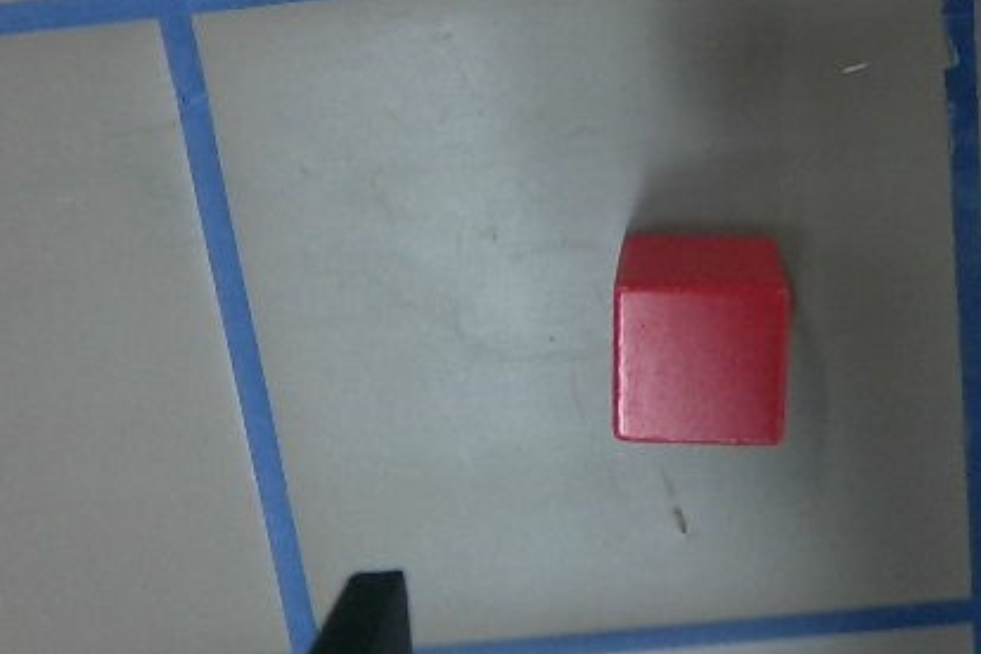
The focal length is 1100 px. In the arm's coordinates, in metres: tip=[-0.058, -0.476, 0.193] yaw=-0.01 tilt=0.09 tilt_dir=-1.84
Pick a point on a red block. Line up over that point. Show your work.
Red block: at (700, 299)
Spot straight below the gripper: (711, 297)
Error right in the image ≈ -0.003 m
Error up in the image ≈ -0.001 m
Image right, in the arm's axes = (cos(yaw), sin(yaw)) = (cos(-0.01), sin(-0.01)) = (1.000, -0.010)
Image up, in the arm's axes = (-sin(yaw), cos(yaw)) = (0.010, 1.000)
Move = error right × image right + error up × image up = -0.003 × (1.000, -0.010) + (-0.001) × (0.010, 1.000) = (-0.003, -0.001) m
Goal = tip + move = (-0.058, -0.476) + (-0.003, -0.001) = (-0.061, -0.477) m
Length of the move = √((-0.003)² + (-0.001)²) = 0.003 m
Lined up before the move (within 0.02 m)? 0.003 < 0.02, so yes
